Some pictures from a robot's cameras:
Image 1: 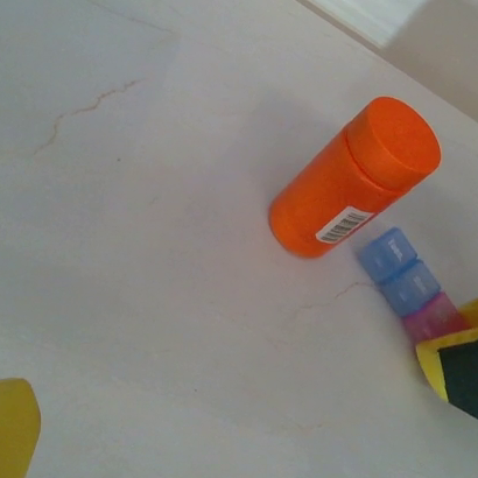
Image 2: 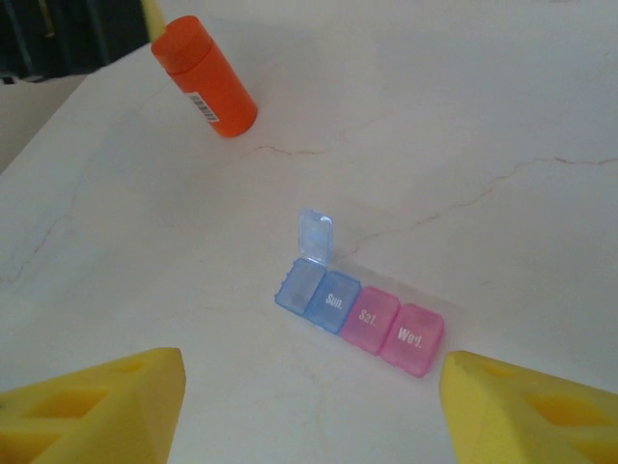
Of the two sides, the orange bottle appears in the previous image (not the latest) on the right.
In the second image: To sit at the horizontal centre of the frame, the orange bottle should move right.
